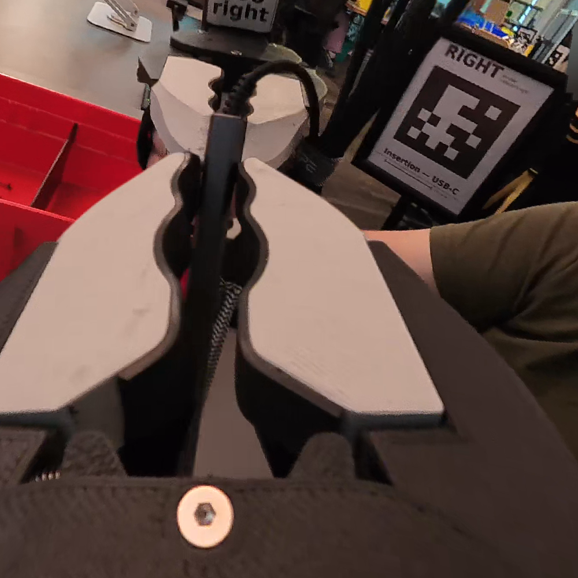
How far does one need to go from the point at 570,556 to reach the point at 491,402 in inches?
0.70

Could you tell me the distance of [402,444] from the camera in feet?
0.225

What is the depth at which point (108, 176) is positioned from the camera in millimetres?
516

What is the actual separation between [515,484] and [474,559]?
0.046ft

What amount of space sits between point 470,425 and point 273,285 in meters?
0.035

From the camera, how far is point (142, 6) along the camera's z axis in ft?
4.279

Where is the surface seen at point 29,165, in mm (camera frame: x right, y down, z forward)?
(-301, -143, 485)

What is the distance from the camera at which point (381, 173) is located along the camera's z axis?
0.942 metres

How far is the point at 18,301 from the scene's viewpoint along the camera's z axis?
77 mm

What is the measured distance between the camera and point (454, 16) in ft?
0.551

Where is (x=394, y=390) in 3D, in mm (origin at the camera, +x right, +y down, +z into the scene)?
(14, 13, 74)

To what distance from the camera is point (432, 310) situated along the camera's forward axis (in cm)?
8.6

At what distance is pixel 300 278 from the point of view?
88mm

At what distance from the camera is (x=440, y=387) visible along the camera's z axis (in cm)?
7.5

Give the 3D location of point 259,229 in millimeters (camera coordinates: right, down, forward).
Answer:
(-7, -13, 97)
